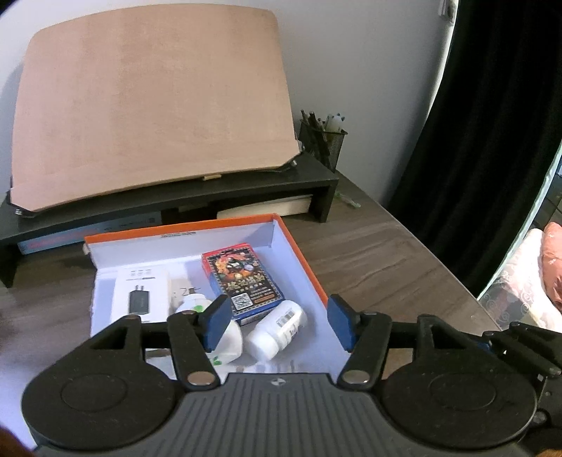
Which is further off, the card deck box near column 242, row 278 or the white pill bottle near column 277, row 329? card deck box
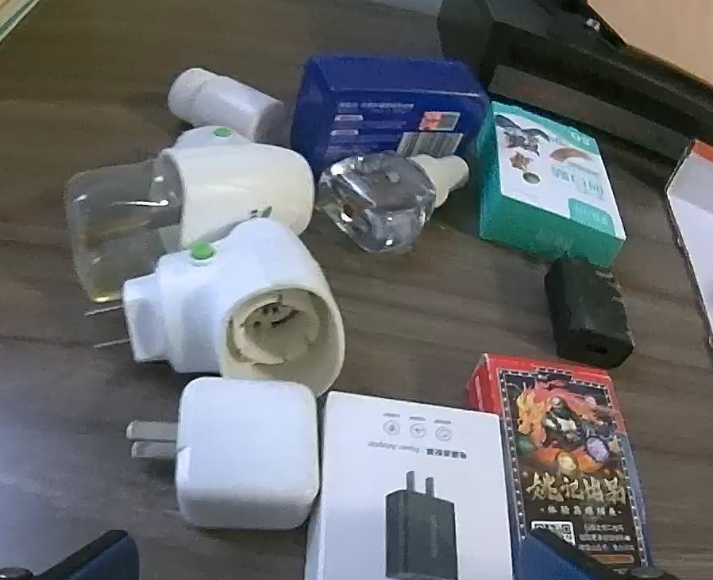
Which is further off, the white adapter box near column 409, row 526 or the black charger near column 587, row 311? black charger
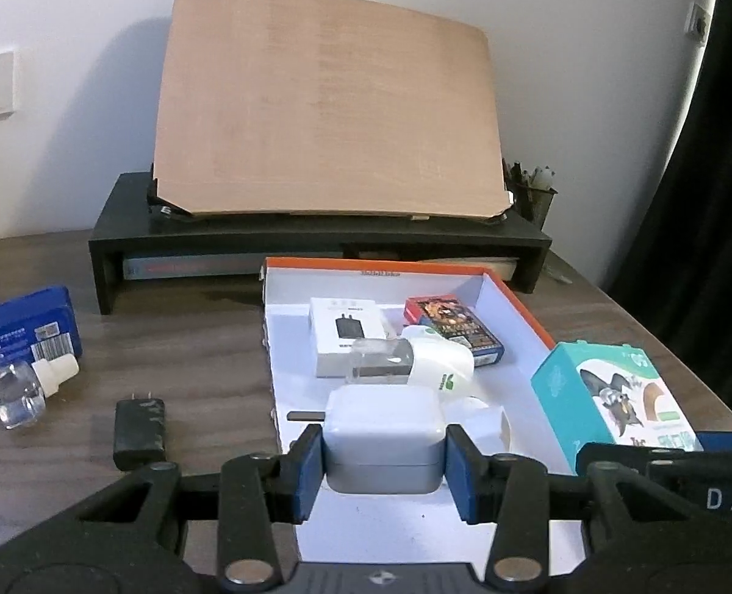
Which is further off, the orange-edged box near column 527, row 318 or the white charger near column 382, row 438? orange-edged box
